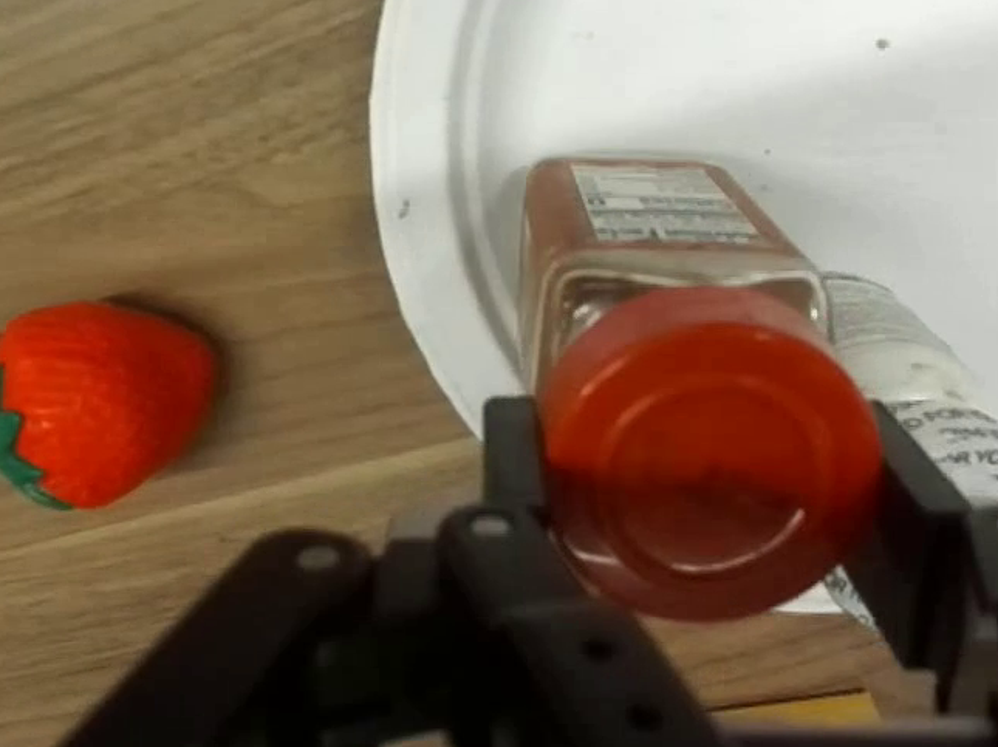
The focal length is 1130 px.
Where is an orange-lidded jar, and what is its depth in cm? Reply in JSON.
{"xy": [714, 449], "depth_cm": 14.4}
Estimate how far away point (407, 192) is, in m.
0.234
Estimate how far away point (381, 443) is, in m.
0.279
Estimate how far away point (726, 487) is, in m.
0.145
